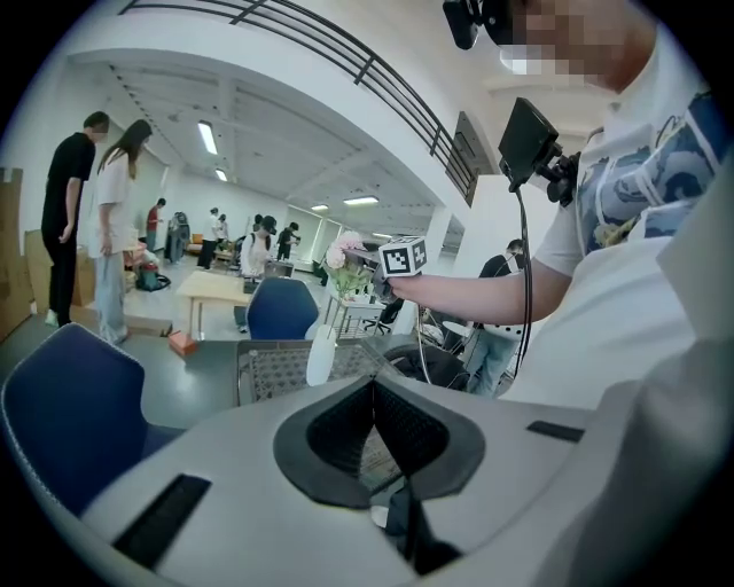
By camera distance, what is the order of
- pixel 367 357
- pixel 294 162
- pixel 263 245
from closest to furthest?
pixel 367 357
pixel 263 245
pixel 294 162

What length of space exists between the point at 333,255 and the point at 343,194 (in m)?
4.80

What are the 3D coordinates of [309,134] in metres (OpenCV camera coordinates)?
(-0.890, -2.323, 1.964)

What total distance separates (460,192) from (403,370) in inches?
149.76

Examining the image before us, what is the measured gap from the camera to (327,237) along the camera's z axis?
222.71 inches

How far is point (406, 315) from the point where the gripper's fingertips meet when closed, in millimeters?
3126

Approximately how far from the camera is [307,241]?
5772 millimetres

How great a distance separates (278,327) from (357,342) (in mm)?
508

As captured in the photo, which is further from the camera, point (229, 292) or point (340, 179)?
point (340, 179)

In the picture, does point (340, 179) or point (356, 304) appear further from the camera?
point (340, 179)

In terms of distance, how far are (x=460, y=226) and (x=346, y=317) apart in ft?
9.94

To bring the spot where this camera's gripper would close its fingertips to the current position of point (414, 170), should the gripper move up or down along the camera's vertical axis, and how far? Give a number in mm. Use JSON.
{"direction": "up", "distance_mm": 1670}

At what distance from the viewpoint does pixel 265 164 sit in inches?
126.57

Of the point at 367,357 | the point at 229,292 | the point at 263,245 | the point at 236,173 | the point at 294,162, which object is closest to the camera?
the point at 367,357

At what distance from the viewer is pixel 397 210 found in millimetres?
4218

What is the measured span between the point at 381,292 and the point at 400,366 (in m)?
0.75

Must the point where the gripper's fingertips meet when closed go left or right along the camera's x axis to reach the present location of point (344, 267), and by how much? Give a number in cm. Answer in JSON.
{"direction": "left", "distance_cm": 6.9}

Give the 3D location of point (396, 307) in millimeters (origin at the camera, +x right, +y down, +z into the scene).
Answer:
(532, 321, 3403)

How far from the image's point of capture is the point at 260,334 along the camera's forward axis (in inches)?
36.49

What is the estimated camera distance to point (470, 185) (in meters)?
3.29

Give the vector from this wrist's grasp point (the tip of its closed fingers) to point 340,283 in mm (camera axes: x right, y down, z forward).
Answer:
(-85, -74, 341)

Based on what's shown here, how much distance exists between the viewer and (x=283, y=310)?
3.278 ft

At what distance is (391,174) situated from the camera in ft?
8.82

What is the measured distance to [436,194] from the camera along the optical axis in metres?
2.41

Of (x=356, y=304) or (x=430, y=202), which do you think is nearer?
(x=356, y=304)

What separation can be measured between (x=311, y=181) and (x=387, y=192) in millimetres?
1837

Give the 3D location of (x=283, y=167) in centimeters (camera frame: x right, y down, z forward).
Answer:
(-200.3, -290.7, 332.0)
